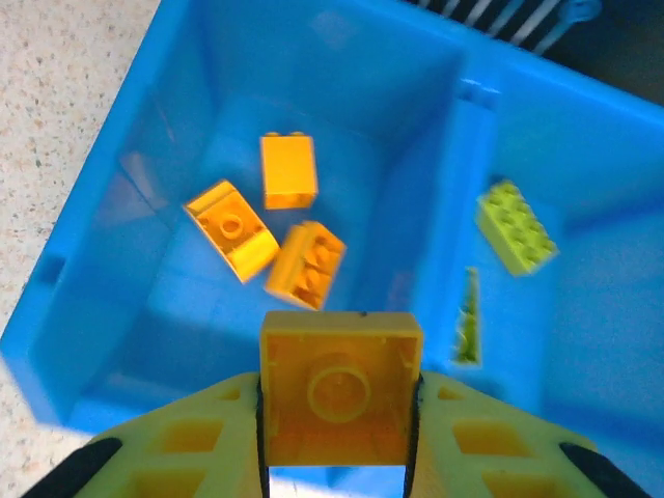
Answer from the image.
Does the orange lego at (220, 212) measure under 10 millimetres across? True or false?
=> False.
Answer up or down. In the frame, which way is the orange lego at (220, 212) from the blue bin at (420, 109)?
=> Down.
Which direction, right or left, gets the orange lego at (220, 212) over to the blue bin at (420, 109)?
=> Right.
